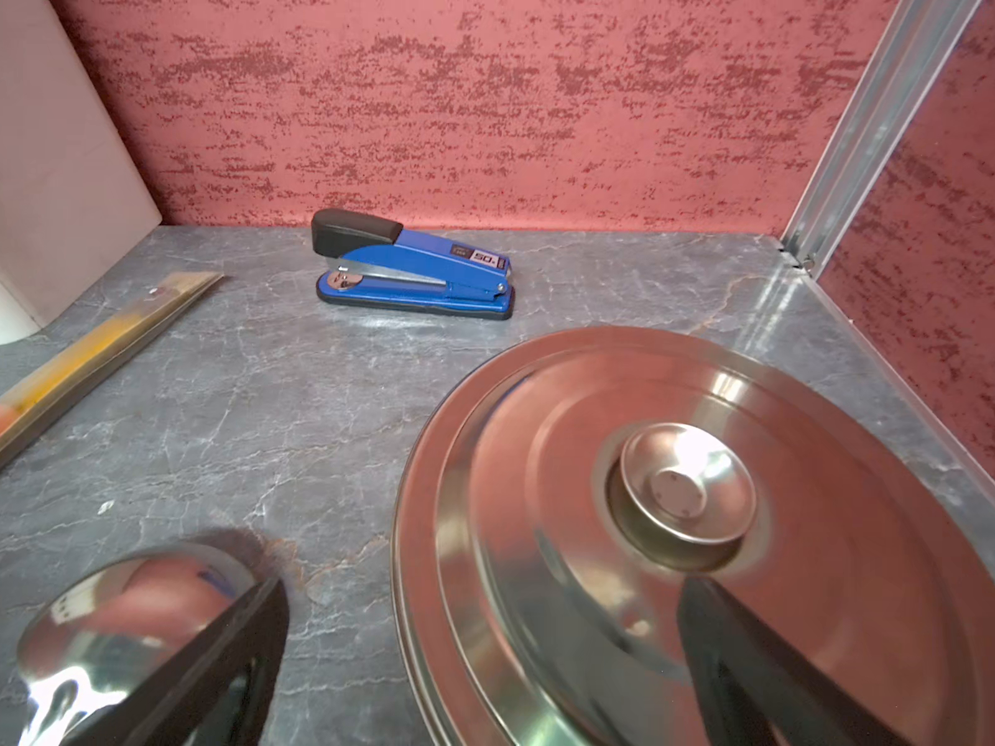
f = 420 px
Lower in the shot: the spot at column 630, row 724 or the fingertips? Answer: the spot at column 630, row 724
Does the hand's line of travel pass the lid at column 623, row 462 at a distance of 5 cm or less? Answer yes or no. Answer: no
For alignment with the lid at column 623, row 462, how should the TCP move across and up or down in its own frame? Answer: 6.4 cm right / 3.1 cm down
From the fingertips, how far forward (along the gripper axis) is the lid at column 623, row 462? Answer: 8.7 cm
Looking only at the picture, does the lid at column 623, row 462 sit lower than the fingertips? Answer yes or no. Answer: no
